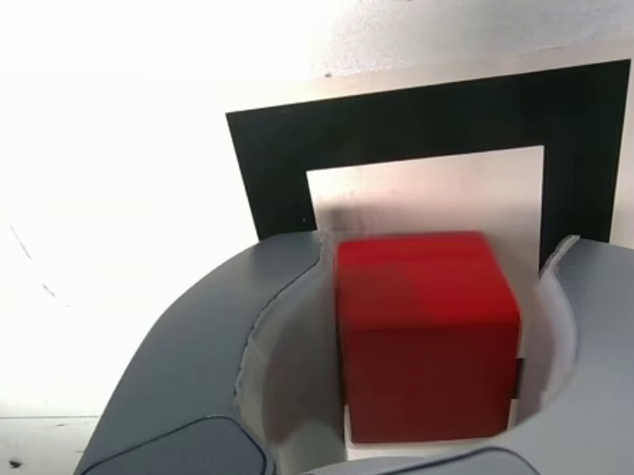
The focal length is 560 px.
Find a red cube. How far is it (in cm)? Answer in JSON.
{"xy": [428, 317], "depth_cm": 12.4}
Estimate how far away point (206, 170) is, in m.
0.155
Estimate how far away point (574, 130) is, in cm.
13.7
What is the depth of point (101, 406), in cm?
21.8
